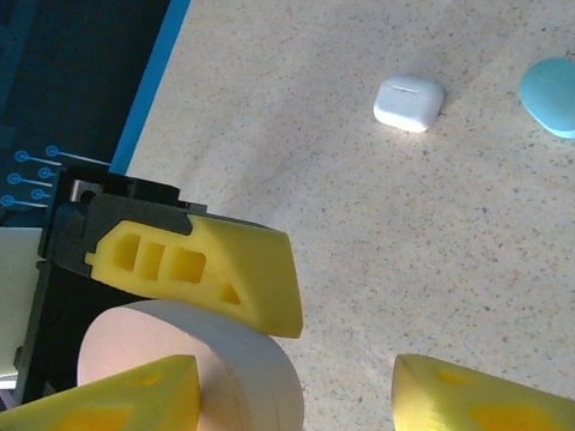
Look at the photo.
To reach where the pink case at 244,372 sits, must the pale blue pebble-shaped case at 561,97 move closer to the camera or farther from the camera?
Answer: closer
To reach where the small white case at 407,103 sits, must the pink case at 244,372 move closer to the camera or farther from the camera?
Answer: farther
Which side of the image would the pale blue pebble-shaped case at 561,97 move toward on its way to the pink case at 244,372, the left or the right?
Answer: left
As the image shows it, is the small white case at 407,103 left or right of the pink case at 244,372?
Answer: right
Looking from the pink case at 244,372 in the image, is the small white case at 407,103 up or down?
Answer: up
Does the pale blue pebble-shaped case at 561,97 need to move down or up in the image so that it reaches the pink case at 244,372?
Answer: down
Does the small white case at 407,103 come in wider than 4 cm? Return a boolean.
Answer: True
